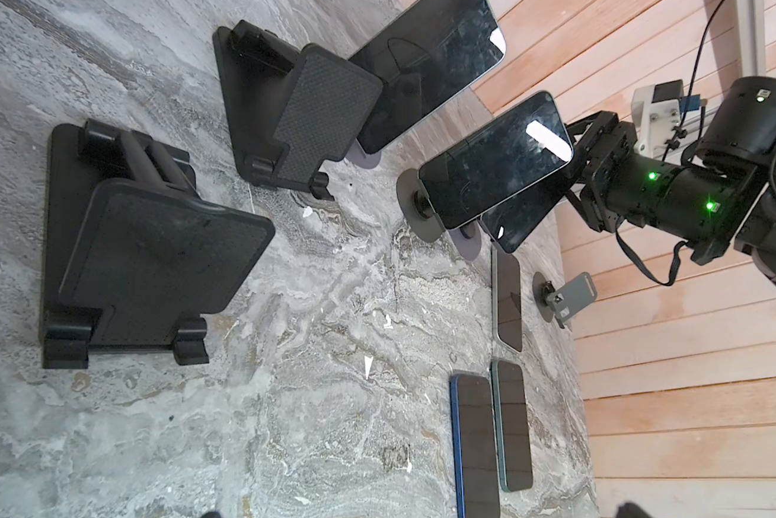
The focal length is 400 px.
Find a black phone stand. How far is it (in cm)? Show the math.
Position in the image: (302, 98)
Edge pixels: (244, 178), (306, 44)
Size in pixels = sqrt((306 - 244)^2 + (178 - 44)^2) = 148 px
Physical size ≈ 9.7 cm
Depth = focal length * physical size / size in pixels = 400 * 9.7 / 148 = 26.2 cm
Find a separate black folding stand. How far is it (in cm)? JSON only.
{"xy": [151, 256], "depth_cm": 16.9}
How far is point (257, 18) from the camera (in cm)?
34.3
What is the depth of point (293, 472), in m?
0.272
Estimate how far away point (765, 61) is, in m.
0.626
